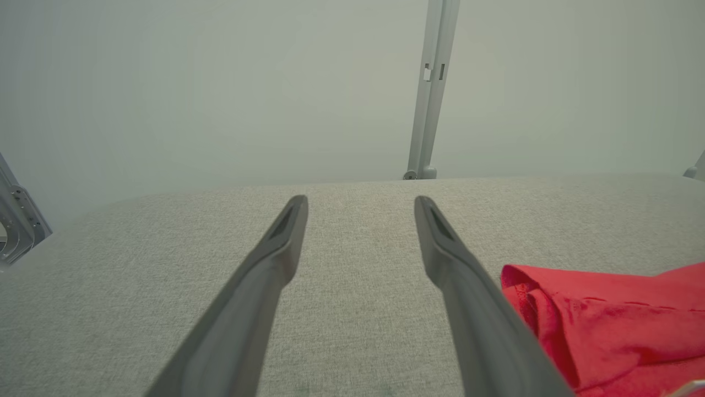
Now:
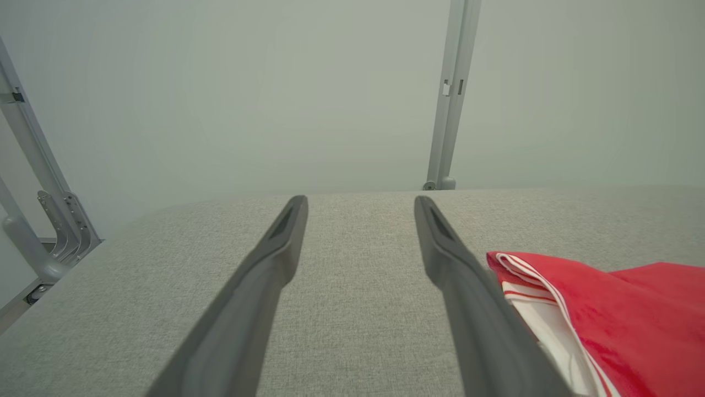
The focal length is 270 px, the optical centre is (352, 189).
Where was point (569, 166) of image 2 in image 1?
[548, 154]
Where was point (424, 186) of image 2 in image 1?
[404, 176]
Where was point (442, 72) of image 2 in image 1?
[423, 57]
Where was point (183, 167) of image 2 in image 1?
[144, 157]
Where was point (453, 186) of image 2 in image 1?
[434, 175]
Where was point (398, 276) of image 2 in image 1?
[372, 275]
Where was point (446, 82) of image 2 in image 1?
[427, 67]
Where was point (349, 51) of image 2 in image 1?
[323, 29]
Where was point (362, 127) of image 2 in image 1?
[339, 113]
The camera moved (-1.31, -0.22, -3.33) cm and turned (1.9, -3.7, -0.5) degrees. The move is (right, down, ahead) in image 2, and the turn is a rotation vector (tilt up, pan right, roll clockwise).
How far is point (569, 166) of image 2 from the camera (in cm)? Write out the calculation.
In image 1: (548, 154)
Lens distortion: small
With the camera's turn undone = (548, 154) rotated by (-1.9, 3.7, 0.5) degrees = (575, 163)
Disparity in x = 575 - 569 = 6 px, too small to triangulate
Depth ≈ 75.5 cm
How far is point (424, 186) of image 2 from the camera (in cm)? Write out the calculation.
In image 1: (404, 176)
Lens distortion: small
With the camera's turn undone = (404, 176) rotated by (-1.9, 3.7, 0.5) degrees = (422, 185)
Disparity in x = 422 - 424 = -2 px, too small to triangulate
Depth ≈ 75.0 cm
